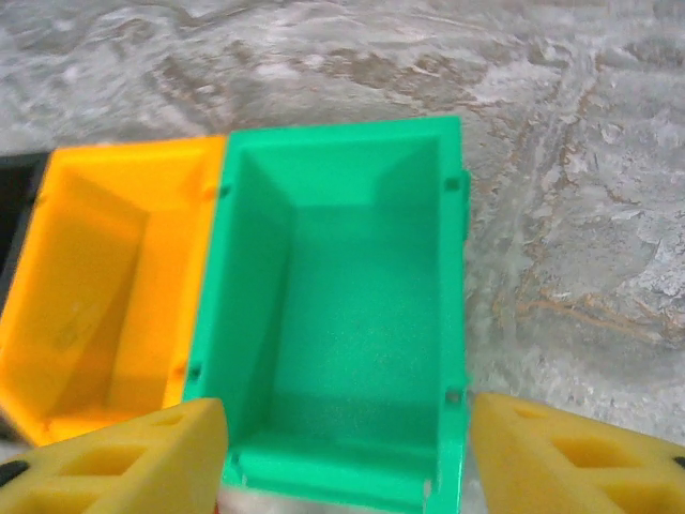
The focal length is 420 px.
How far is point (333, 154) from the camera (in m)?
0.216
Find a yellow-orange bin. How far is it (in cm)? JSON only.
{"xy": [99, 320], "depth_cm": 27.3}
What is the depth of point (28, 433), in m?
0.234
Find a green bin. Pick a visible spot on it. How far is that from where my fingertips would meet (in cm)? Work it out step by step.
Where the fingertips would meet: pixel (348, 415), depth: about 9.3 cm
Green bin: pixel (329, 348), depth: about 25.2 cm
Forward = object depth - fingertip depth = 25.2 - 9.3 = 15.9 cm
Right of the fingertips: about -1.0 cm
Down from the fingertips: about 1.9 cm
Straight-line distance = sqrt(forward^2 + right^2 + down^2) = sqrt(15.9^2 + (-1.0)^2 + 1.9^2) = 16.0 cm
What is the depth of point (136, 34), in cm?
38.6
